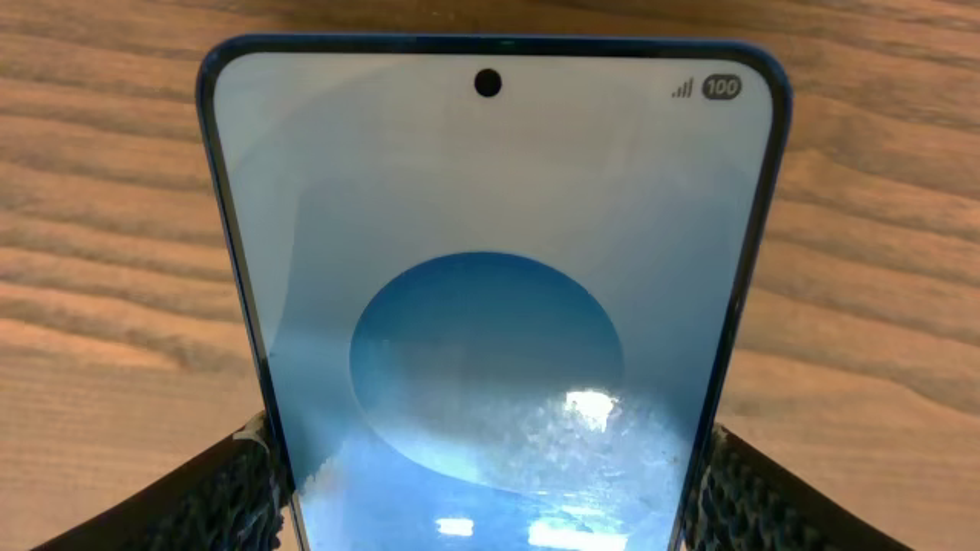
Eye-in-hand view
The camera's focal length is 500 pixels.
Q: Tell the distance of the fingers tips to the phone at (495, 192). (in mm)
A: 51 mm
